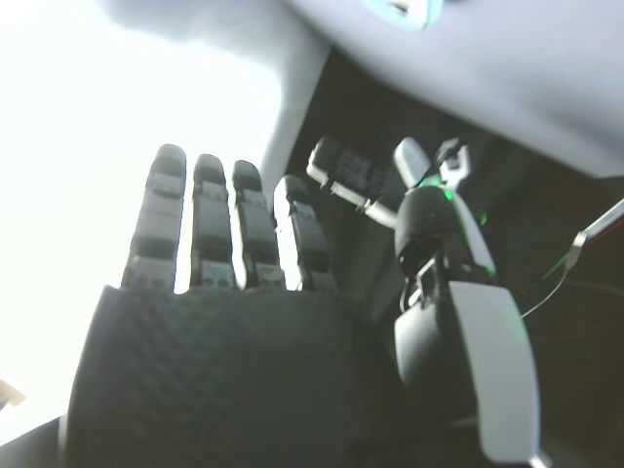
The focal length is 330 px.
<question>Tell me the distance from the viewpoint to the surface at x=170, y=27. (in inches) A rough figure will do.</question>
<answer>Looks like 20 inches.</answer>
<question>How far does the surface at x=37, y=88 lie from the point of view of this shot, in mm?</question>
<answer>That's 412 millimetres.</answer>
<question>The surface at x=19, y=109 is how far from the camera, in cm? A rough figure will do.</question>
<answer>Close to 41 centimetres.</answer>
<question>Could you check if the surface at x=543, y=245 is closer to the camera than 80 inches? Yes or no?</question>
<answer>Yes.</answer>
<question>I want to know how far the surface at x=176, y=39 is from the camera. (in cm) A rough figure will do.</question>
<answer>Somewhere near 53 centimetres.</answer>
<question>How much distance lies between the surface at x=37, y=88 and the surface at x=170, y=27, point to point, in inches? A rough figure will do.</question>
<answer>Estimated: 9 inches.</answer>
